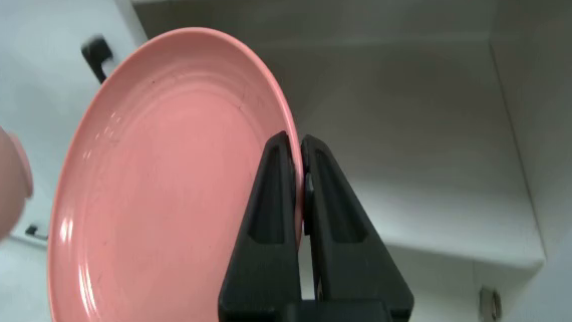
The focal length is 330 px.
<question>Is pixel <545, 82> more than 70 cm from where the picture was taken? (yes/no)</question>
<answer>No</answer>
